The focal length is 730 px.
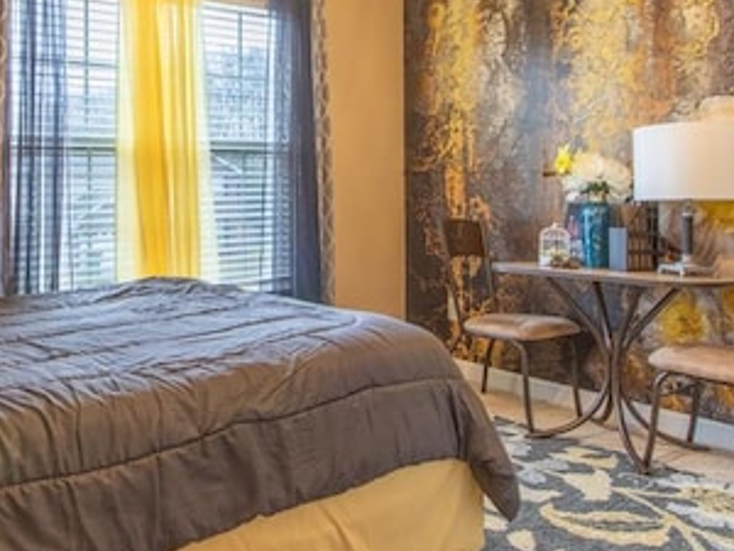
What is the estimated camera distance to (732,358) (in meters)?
3.16

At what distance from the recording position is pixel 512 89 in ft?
13.8

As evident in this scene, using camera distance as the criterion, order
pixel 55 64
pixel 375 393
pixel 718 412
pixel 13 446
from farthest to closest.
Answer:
1. pixel 718 412
2. pixel 55 64
3. pixel 375 393
4. pixel 13 446

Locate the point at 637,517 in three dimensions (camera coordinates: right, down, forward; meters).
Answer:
(0.88, 0.80, 2.85)

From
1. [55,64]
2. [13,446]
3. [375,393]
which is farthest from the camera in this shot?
[55,64]

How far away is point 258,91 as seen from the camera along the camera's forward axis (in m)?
3.86

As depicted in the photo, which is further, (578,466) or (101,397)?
(578,466)

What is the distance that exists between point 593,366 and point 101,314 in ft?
8.49

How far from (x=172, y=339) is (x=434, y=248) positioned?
2.83m

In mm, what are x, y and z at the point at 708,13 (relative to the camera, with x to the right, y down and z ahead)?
(1478, -1185, 3509)

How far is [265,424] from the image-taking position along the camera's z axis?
1764 mm

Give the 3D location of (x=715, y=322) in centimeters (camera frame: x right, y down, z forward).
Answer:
(148, 17, 365)

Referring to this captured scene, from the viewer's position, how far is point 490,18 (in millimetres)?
4242

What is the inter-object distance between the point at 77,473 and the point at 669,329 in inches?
120

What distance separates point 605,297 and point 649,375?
406 millimetres

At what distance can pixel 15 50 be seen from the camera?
2.88 metres

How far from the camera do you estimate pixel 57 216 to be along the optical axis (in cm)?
308

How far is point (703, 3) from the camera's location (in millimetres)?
3519

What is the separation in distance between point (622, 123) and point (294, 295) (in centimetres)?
185

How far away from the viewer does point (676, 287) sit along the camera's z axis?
11.0 feet

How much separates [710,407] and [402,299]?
5.81 ft

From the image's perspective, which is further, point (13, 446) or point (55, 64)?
point (55, 64)

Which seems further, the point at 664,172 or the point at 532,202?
the point at 532,202
